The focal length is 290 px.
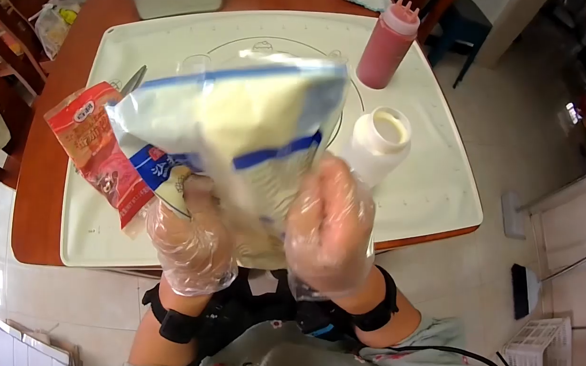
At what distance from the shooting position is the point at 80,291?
92.0 cm

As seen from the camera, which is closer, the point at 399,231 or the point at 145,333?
the point at 145,333

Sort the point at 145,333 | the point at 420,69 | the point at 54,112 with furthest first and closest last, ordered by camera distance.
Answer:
the point at 420,69 > the point at 54,112 > the point at 145,333

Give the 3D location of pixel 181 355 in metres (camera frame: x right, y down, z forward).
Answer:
(-0.120, 0.190, 0.263)

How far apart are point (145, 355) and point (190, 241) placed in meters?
0.19

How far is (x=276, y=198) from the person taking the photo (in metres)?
0.17

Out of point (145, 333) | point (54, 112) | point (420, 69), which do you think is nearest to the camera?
point (145, 333)

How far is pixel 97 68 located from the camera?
0.43 meters

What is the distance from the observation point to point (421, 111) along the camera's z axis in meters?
0.51

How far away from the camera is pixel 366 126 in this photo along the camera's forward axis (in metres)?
0.30

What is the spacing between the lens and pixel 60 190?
34.9 cm

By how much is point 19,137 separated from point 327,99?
110.2 cm

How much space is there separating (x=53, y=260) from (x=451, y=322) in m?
0.55

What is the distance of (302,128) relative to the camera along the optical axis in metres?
0.15

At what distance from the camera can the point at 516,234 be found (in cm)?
134.2

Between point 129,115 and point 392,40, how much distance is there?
405 millimetres

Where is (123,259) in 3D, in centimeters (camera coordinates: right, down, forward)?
(-22.4, 10.3, 33.2)

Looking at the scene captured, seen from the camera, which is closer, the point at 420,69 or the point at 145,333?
the point at 145,333

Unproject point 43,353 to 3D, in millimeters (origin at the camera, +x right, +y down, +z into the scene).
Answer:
(-1024, 715, 707)

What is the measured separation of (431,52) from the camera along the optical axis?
1546 millimetres

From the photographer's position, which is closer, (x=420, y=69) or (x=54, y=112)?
(x=54, y=112)

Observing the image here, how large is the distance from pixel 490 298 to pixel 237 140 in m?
1.71

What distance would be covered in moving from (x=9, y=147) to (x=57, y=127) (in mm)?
689
